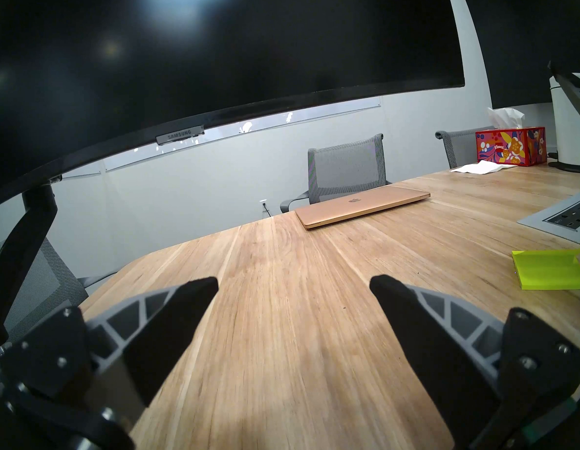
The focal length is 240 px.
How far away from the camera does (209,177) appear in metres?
2.351

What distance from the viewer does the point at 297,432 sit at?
5.37 inches

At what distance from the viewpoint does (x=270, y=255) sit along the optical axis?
1.405 feet

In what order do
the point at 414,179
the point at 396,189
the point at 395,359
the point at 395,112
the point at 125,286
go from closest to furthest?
the point at 395,359, the point at 125,286, the point at 396,189, the point at 414,179, the point at 395,112

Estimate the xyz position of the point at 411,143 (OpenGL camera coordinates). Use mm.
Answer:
(1290, 866, -2381)

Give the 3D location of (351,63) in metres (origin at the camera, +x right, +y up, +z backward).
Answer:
(0.070, 0.185, -0.250)

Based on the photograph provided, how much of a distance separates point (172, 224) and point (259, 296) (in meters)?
2.401

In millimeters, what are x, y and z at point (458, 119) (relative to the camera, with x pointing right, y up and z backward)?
(1848, 1148, -2305)

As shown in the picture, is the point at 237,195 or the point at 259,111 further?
the point at 237,195

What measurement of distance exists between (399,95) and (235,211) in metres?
2.072

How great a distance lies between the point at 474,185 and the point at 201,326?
2.197 feet

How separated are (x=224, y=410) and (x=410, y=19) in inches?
18.19

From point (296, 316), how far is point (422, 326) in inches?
7.65

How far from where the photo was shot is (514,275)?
209 mm

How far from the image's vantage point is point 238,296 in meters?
0.318

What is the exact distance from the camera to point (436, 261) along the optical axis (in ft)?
0.920

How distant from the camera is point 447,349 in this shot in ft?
0.197

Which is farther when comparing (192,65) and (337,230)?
(337,230)

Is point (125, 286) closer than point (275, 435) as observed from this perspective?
No

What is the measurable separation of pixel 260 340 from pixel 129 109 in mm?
254

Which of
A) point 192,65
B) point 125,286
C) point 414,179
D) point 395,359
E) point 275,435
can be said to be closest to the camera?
point 275,435

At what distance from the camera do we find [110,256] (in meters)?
2.090

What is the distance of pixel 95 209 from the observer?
6.658 ft
